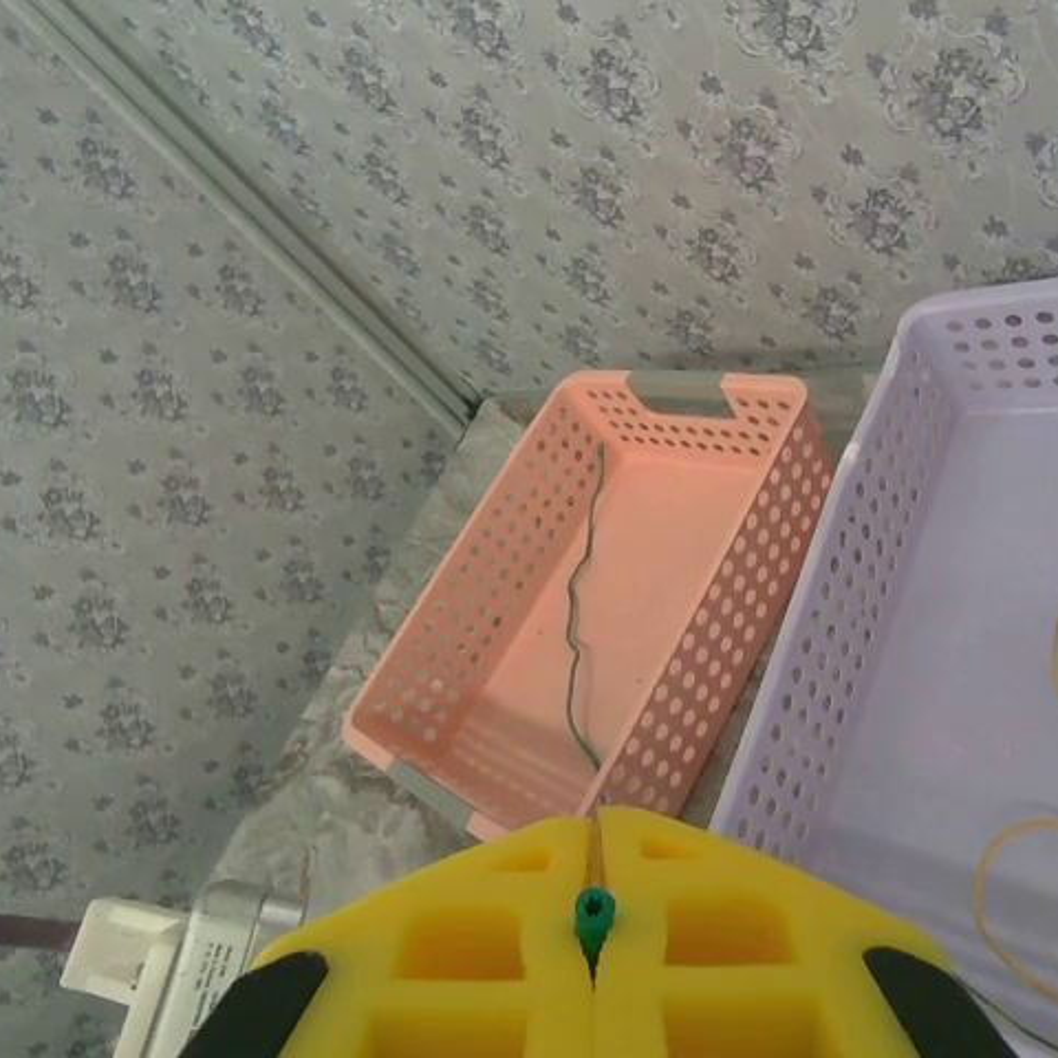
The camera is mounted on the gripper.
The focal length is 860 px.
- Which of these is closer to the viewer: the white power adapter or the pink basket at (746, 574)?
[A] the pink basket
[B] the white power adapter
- [B] the white power adapter
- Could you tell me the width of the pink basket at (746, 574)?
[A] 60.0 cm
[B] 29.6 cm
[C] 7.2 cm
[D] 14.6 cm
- [B] 29.6 cm
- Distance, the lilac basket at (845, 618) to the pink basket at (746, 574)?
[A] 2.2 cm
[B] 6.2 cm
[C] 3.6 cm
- [B] 6.2 cm
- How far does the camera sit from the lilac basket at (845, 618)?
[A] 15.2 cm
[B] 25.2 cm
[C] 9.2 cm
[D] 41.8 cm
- [D] 41.8 cm
